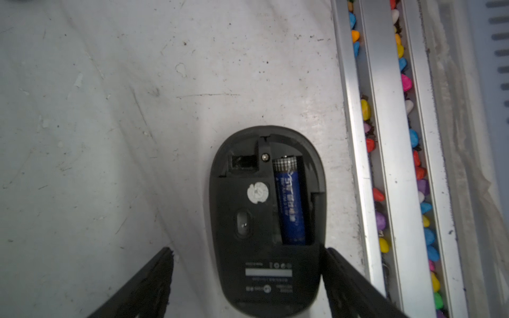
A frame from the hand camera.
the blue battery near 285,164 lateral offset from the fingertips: Right by 0.7 inches.
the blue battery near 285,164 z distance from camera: 3.7 inches.
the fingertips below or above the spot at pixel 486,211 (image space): Below.
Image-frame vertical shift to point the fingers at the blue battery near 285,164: Up.
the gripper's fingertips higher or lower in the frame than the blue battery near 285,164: Lower.
